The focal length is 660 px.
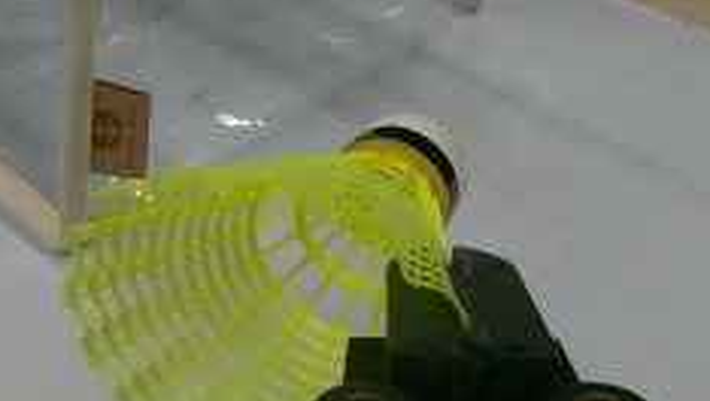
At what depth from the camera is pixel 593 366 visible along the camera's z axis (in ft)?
0.67

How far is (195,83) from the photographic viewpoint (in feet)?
0.99

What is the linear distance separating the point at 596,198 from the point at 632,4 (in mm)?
173

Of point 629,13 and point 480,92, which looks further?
point 629,13

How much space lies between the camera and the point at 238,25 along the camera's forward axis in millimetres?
338

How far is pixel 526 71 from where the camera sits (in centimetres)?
32.4

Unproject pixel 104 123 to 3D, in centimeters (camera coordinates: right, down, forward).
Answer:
(-7.9, -2.4, 21.7)

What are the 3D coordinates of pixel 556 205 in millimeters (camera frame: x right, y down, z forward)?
(80, 2, 258)

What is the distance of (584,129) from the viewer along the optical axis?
0.29 meters

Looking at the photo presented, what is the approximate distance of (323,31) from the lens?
13.33 inches

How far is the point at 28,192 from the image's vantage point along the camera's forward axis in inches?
9.36

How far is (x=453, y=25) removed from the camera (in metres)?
0.35

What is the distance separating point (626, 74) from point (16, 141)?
0.28 meters

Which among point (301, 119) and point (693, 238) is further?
point (301, 119)

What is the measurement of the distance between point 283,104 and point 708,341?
0.19 metres

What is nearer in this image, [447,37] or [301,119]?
[301,119]

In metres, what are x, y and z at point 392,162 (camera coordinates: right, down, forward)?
(0.006, -0.006, 0.102)

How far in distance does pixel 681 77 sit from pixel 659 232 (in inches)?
4.56

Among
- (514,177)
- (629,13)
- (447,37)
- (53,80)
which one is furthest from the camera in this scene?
(629,13)

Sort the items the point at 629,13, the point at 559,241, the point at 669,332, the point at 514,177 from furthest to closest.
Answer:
the point at 629,13, the point at 514,177, the point at 559,241, the point at 669,332

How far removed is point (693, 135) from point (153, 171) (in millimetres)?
234

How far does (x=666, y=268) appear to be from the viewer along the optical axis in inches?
9.29
